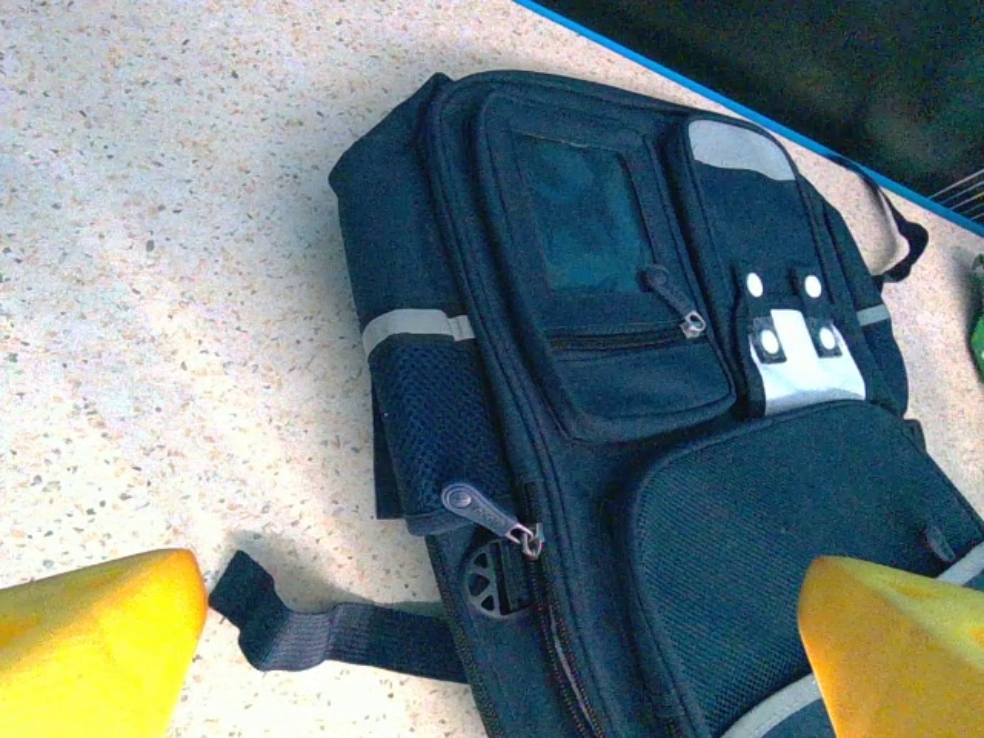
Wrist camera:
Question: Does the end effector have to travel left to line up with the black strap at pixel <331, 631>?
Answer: Yes.

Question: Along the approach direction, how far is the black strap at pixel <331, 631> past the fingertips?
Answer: 9.7 cm.

